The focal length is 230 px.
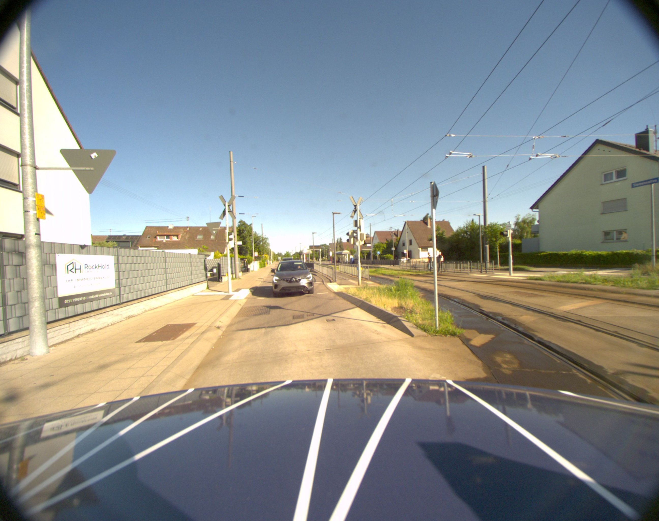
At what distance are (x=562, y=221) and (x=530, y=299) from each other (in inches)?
1019

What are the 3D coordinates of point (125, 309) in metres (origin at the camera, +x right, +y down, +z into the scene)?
(-5.40, 1.22, 6.09)

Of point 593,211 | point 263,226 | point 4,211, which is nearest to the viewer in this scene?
point 4,211

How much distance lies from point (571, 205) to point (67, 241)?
39.8 m

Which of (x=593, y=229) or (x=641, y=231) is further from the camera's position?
(x=593, y=229)

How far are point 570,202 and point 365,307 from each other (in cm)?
3061

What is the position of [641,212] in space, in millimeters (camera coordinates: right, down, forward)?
(26611, -4297, 19844)

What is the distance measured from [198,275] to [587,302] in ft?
50.2

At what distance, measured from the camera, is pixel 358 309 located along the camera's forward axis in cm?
731

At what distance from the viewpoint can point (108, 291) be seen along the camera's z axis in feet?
18.2

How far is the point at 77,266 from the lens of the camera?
4.72m

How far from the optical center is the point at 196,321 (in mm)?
6299

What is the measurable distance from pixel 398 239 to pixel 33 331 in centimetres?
6575

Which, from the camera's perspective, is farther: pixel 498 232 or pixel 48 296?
pixel 498 232

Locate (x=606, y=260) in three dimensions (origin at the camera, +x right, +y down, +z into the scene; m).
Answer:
(21.51, -0.20, 18.08)

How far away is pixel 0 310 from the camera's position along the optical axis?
3408mm

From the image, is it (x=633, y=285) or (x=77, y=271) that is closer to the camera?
(x=77, y=271)

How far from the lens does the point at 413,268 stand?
26210mm

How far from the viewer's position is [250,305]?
30.1 feet

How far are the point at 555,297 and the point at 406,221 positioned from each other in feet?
162

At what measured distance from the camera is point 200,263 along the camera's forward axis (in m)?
12.1

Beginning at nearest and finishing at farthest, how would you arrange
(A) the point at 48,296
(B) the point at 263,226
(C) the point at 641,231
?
(A) the point at 48,296 → (C) the point at 641,231 → (B) the point at 263,226

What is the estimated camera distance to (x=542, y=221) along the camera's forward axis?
2680 cm
